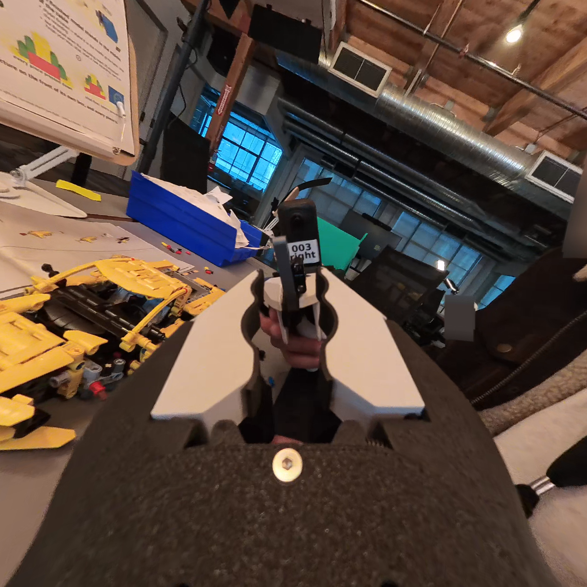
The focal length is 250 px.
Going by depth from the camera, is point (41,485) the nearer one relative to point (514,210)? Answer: Yep.
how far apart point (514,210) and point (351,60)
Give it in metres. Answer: Approx. 3.93 m.
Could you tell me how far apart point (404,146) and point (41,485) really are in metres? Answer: Approx. 5.98 m.
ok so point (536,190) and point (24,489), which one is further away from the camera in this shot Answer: Point (536,190).
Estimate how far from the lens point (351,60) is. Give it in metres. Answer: Approx. 2.94 m.
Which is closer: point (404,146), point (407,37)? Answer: Point (407,37).
